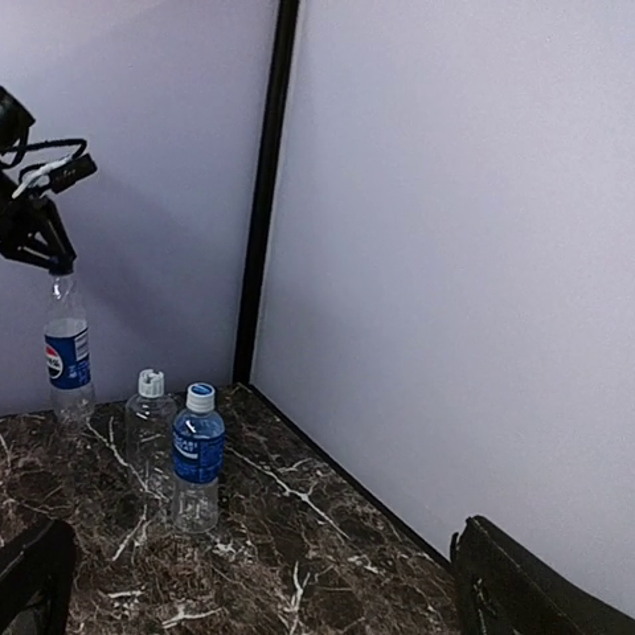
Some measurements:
- Would nudging the camera rightward bring the bottle at (x=199, y=426) closer to the middle of the view?
1) no 2) yes
- 1) no
- After spinning the image a full circle, would the white cap at (x=201, y=393) lie right or left of centre?
1) left 2) right
- 1) left
- If the camera pans steadily, which direction, right or left, makes the white cap at (x=201, y=393) drop out of view soonest?
1) left 2) right
- 2) right
